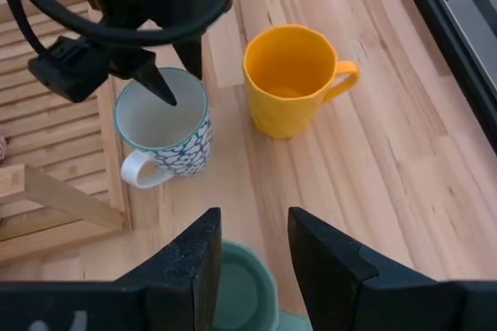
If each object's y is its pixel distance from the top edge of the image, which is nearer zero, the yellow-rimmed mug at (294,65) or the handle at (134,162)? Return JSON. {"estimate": "the yellow-rimmed mug"}
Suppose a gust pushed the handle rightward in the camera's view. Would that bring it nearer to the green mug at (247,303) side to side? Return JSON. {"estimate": "yes"}
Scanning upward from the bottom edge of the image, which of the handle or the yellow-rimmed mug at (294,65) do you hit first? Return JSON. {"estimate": "the handle"}
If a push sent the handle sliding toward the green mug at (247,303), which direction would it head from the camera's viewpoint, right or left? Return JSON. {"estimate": "right"}
